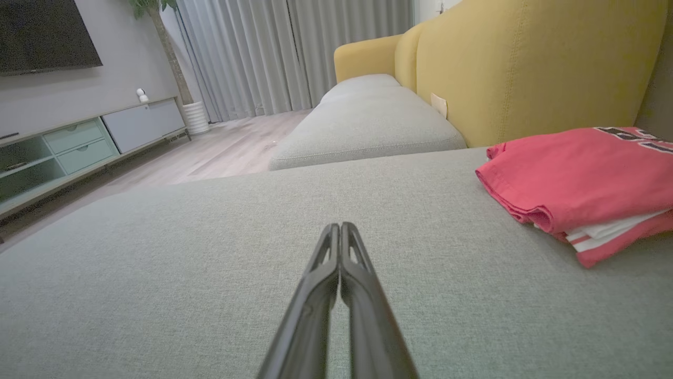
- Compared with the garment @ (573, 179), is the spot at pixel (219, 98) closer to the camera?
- No
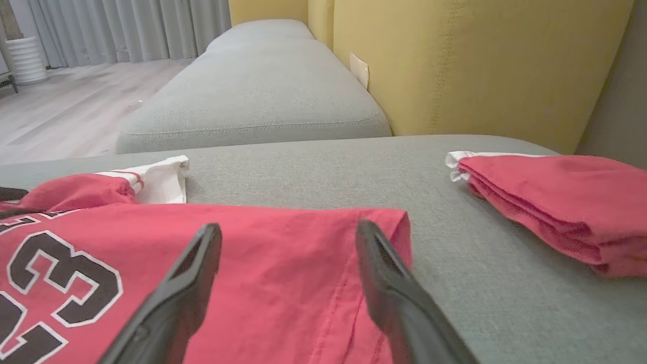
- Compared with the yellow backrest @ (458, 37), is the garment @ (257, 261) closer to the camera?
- Yes
